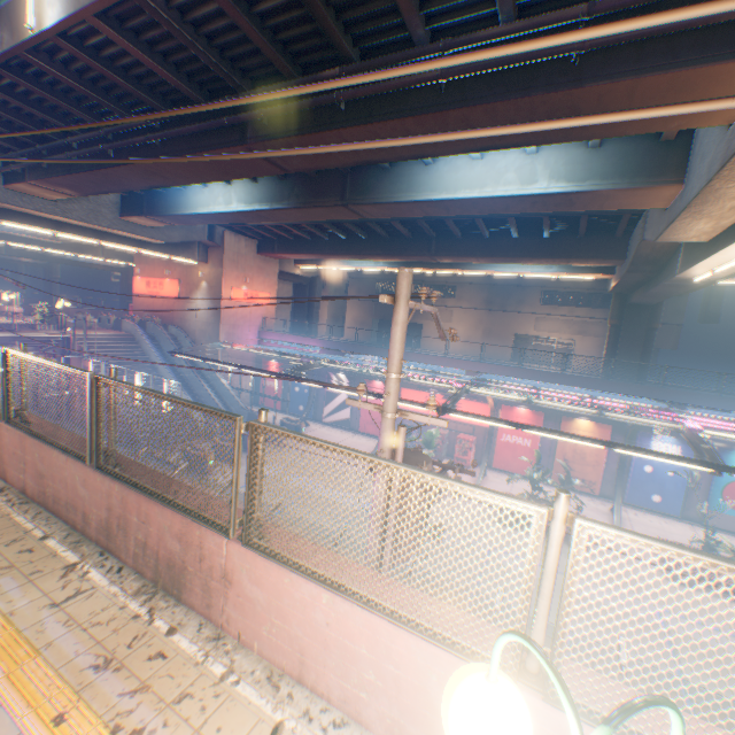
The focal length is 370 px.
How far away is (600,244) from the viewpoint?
67.7ft

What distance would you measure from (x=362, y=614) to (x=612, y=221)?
22.7 m

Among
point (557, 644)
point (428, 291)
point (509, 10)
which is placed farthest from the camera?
point (428, 291)

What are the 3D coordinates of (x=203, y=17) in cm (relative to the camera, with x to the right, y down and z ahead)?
(-366, -781, 821)

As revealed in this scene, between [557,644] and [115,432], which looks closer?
[557,644]

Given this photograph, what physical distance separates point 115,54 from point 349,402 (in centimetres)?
1179

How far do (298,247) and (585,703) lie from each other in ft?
103

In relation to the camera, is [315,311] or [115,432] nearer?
[115,432]

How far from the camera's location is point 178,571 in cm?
395

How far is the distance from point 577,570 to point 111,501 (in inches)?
195

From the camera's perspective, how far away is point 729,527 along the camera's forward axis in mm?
19297

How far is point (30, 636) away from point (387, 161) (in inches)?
466

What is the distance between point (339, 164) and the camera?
11.3 meters

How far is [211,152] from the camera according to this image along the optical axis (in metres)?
11.4

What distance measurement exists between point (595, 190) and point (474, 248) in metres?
12.7

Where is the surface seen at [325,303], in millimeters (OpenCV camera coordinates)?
(-6245, -9496, 54750)

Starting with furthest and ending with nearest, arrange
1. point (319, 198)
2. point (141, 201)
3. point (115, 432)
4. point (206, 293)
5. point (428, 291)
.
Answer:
1. point (428, 291)
2. point (206, 293)
3. point (141, 201)
4. point (319, 198)
5. point (115, 432)

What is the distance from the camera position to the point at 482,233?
2270 centimetres

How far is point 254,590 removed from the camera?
11.2 ft

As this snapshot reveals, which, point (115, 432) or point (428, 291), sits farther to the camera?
point (428, 291)

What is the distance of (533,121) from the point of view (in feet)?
26.1

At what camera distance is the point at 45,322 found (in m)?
24.4

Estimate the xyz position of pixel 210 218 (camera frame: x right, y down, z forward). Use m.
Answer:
(-8.75, -8.30, 20.52)
